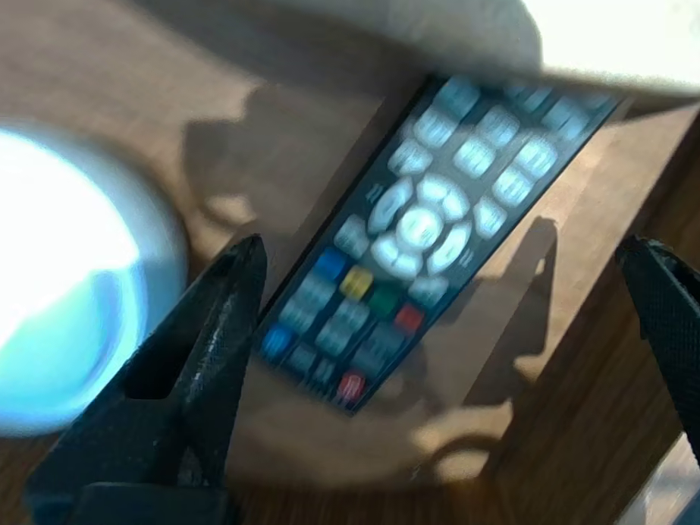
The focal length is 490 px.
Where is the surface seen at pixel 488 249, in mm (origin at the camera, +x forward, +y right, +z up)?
(148, 42, 4)

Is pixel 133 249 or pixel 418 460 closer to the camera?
pixel 133 249

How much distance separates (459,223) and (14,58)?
15.1 centimetres

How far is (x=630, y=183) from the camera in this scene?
15.6 centimetres

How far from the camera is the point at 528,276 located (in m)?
0.167

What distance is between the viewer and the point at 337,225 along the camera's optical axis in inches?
5.89

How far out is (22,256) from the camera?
0.416ft

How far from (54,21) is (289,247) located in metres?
0.101

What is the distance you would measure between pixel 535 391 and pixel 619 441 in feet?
0.147

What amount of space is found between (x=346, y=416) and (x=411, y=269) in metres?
0.071

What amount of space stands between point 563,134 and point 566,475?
4.21 inches

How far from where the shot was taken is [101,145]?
0.167 m

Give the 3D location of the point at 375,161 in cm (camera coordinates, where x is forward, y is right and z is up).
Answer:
(14.3, 0.8, 3.0)

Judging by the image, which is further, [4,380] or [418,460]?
[418,460]

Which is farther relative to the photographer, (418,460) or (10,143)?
(418,460)

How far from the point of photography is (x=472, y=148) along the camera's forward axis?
0.456 feet

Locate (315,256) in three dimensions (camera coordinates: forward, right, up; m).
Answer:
(0.154, -0.010, 0.002)

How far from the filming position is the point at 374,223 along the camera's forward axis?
14.8 centimetres

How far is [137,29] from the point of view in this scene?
0.515 feet

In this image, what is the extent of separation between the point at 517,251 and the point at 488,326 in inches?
1.15

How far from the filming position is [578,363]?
16.7cm
